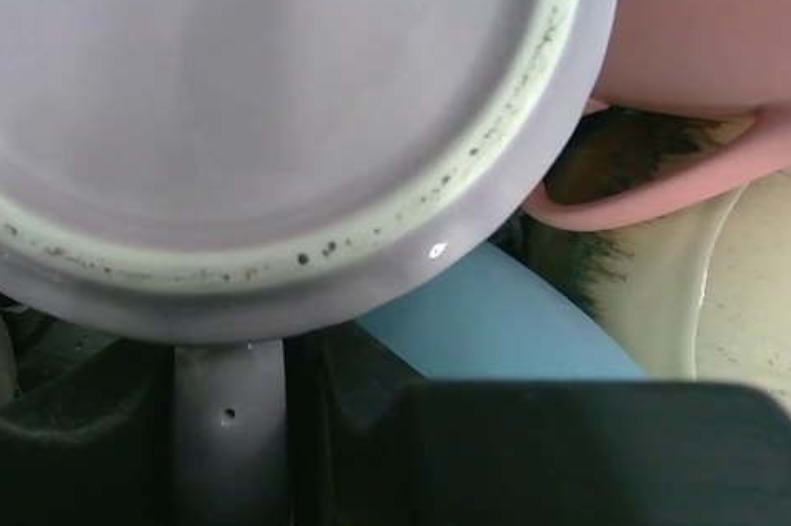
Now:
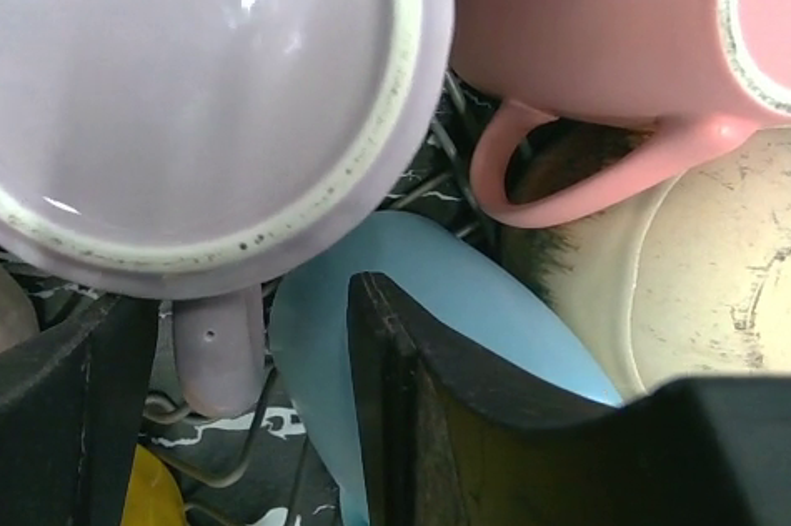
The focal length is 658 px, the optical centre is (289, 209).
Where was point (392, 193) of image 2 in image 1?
hidden
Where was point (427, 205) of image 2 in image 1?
hidden
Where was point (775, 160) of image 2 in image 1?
out of view
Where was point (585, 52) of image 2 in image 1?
[665, 33]
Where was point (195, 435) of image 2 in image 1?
hidden
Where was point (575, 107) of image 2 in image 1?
[636, 97]
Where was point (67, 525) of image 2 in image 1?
on the gripper
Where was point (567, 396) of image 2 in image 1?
on the gripper
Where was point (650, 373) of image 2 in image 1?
hidden
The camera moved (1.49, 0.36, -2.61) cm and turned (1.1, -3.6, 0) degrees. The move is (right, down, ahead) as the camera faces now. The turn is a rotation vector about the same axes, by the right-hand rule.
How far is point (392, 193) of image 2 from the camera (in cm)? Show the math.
Match in image 1: hidden, so can't triangulate
Estimated depth: about 23.9 cm
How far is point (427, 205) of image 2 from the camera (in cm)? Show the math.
Match in image 1: hidden, so can't triangulate
Estimated depth: about 24.2 cm
